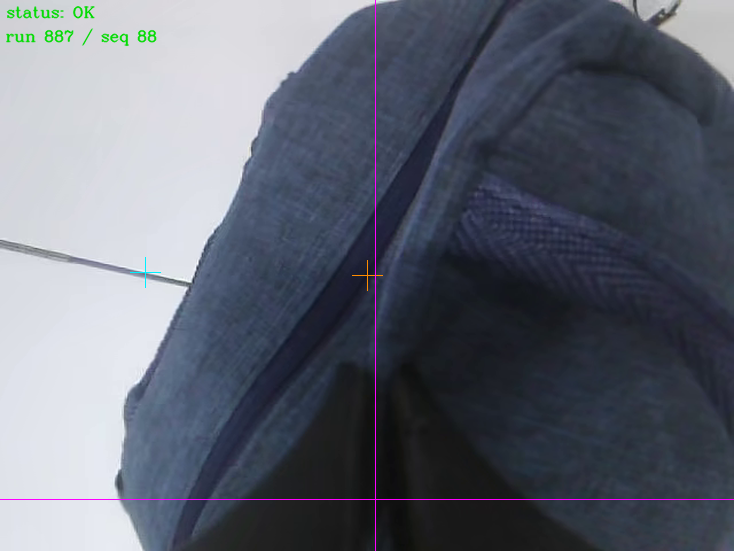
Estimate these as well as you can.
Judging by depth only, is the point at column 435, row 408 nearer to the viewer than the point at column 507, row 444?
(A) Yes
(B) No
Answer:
(A)
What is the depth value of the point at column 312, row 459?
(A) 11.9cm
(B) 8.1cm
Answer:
(B)
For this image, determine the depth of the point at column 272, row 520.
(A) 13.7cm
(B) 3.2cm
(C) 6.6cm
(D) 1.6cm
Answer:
(C)
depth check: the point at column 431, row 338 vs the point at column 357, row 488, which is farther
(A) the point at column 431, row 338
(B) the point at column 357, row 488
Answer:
(A)
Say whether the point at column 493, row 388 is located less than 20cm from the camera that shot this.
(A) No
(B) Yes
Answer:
(B)
